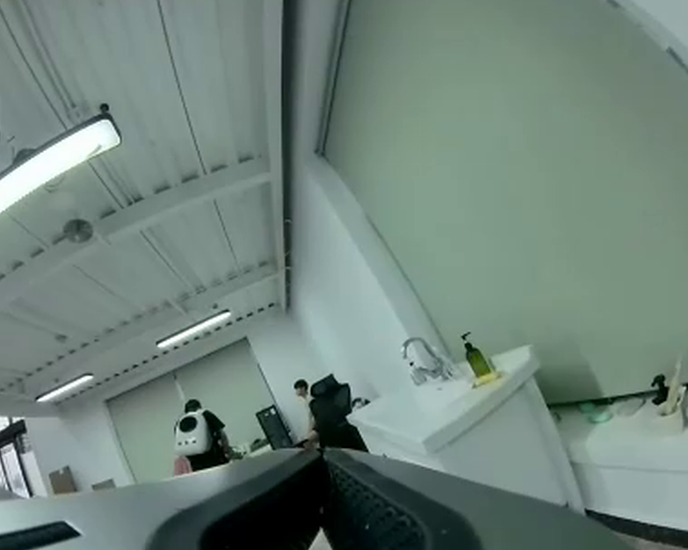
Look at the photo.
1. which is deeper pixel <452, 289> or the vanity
pixel <452, 289>
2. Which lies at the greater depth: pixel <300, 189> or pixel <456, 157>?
pixel <300, 189>
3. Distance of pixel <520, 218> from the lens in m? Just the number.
0.91
